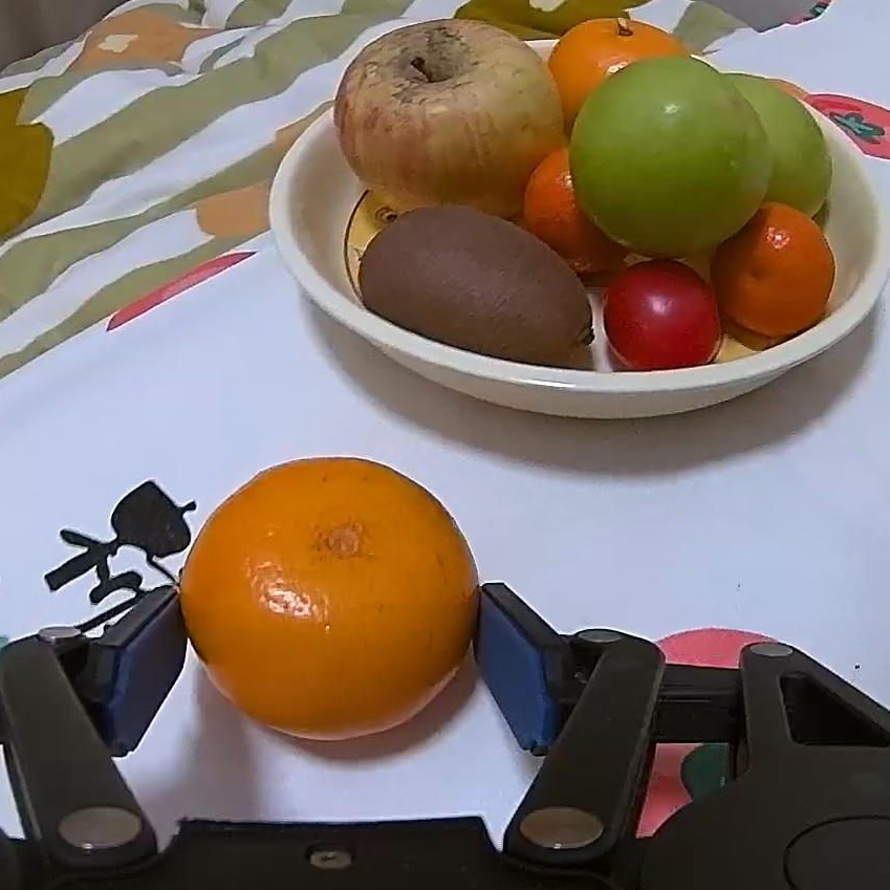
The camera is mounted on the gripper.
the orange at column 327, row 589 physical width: 5 cm
